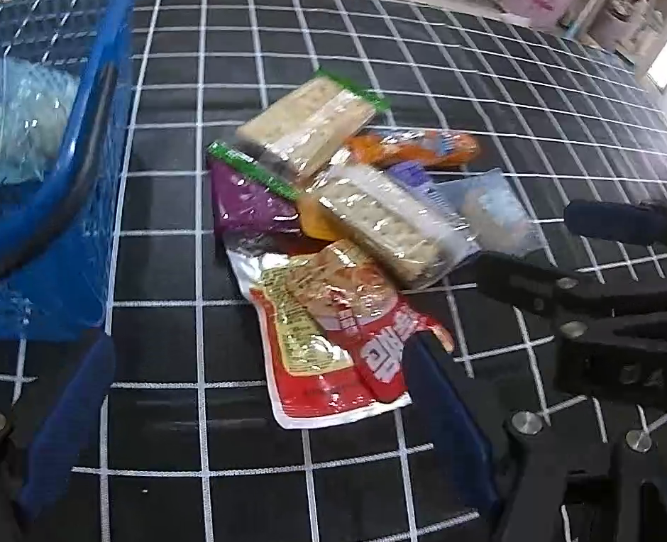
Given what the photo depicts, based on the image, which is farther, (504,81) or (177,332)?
(504,81)

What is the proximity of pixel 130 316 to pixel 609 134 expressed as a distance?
0.528m

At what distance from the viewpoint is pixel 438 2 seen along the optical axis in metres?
1.429

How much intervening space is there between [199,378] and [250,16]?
0.356 meters

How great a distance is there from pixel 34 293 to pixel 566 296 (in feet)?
0.617

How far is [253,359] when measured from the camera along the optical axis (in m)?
0.226

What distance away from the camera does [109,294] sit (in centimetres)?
22.2

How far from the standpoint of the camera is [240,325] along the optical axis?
0.765 ft

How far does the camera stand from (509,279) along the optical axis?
149 millimetres

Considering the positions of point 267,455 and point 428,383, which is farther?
point 267,455

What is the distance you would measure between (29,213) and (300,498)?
17.7 centimetres

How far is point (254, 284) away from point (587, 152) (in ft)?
1.241

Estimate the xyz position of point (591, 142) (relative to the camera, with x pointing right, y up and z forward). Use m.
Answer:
(0.294, 0.128, 0.407)

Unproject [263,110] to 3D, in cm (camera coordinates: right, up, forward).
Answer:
(-5.2, 12.4, 31.7)

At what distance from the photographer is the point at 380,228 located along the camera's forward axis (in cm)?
25.0

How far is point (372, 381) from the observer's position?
0.214m

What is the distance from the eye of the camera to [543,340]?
0.272 meters

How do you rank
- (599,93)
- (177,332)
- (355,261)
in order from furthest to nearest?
1. (599,93)
2. (355,261)
3. (177,332)

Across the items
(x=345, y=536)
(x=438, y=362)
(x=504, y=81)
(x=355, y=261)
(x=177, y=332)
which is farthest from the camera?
(x=504, y=81)

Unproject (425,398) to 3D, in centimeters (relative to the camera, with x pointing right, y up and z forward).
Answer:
(2.4, -3.2, 10.5)

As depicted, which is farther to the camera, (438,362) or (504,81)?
(504,81)

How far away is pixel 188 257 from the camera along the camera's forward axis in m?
0.245

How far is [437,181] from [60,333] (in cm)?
27.1
